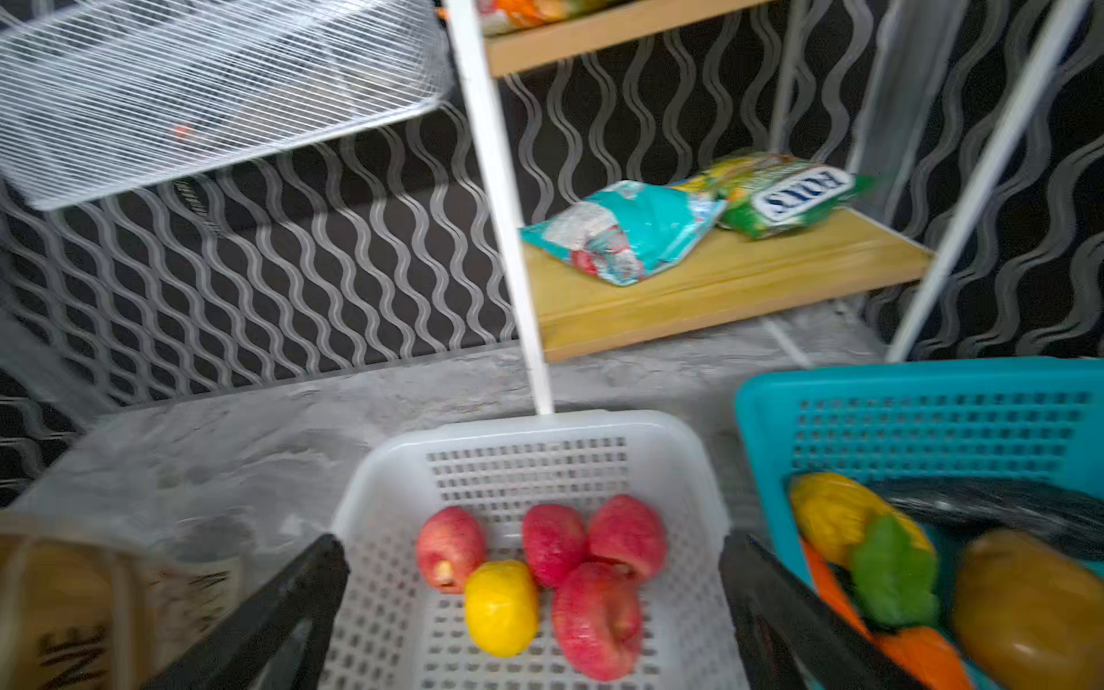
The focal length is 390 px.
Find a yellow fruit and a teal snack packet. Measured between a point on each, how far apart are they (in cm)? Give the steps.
Yellow fruit: pixel (501, 605), depth ≈ 26.3 cm
Teal snack packet: pixel (627, 233), depth ≈ 31.2 cm
Difference across the image ≈ 26.8 cm
Depth difference = 31.2 − 26.3 = 4.9 cm
Total distance = √(difference across the image² + depth difference²) = √(26.8² + 4.9²) = 27.2 cm
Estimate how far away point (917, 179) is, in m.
0.403
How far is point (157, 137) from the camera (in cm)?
31.3
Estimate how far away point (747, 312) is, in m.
0.273
